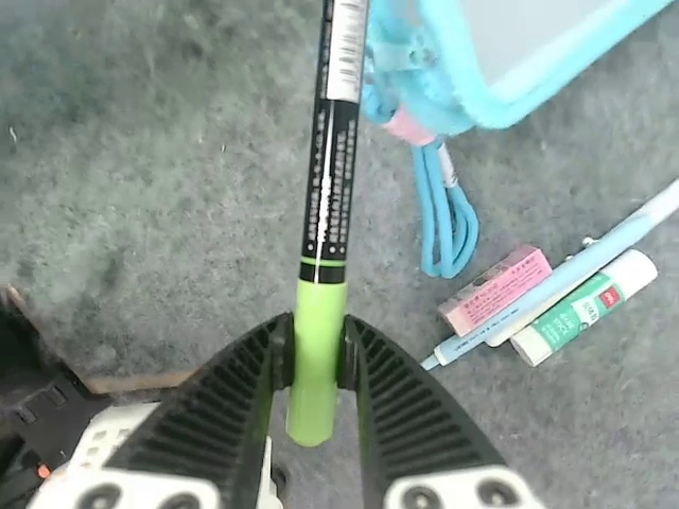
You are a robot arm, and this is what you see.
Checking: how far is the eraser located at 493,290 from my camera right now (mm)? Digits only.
244
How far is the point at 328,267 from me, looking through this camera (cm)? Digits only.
12.4
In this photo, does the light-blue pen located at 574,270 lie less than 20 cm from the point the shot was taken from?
Nope
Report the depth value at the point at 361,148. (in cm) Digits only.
23.6
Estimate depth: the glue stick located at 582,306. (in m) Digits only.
0.250
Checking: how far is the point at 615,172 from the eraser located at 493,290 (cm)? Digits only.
9.5
